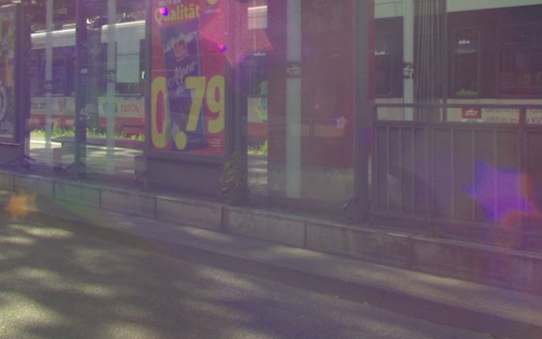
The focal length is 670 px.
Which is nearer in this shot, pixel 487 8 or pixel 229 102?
pixel 229 102

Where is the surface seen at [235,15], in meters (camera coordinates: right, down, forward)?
(-0.33, -1.40, 6.22)

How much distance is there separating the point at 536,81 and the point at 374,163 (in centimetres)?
779

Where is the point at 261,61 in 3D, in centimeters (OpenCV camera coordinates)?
(-8, -96, 612)

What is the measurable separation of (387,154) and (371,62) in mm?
954

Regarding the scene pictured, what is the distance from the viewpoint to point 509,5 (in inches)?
442

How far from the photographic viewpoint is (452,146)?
189 inches

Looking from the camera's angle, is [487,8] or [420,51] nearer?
[420,51]

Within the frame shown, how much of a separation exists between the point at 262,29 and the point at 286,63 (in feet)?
1.26

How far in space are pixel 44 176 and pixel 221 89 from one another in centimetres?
330

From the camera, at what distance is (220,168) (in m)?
6.40

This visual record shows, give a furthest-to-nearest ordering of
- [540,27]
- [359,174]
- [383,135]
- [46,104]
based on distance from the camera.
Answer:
[540,27] → [46,104] → [359,174] → [383,135]

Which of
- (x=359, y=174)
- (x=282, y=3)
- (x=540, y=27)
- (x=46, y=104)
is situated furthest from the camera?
(x=540, y=27)

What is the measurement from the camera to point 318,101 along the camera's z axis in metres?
5.81

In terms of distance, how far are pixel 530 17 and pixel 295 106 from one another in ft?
22.6

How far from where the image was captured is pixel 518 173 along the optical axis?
449 centimetres

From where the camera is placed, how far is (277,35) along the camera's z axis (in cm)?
611

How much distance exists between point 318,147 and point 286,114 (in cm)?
45

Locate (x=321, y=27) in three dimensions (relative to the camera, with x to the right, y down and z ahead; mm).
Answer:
(444, -1188, 5710)

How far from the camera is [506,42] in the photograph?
13.5 m

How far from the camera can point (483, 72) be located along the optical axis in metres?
11.6

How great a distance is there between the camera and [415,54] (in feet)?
19.4
